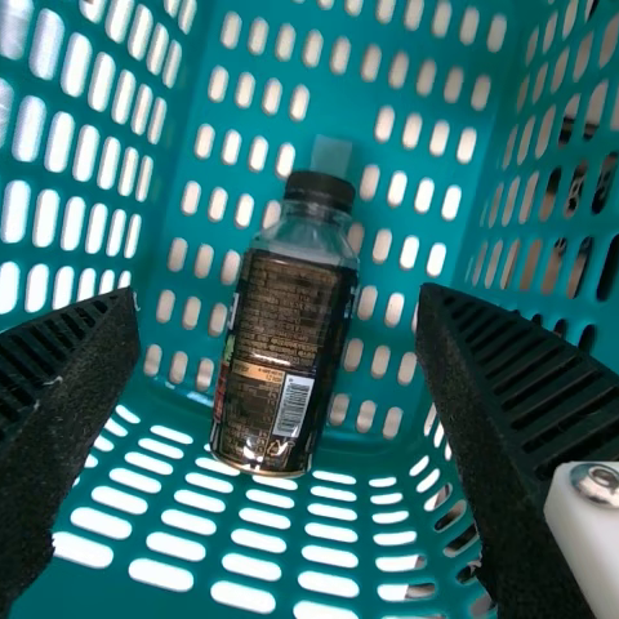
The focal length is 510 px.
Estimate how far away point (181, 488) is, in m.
0.249
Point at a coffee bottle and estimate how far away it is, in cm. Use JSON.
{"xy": [284, 350], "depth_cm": 25.0}
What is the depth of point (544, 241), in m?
0.221
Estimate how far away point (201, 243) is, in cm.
31.2
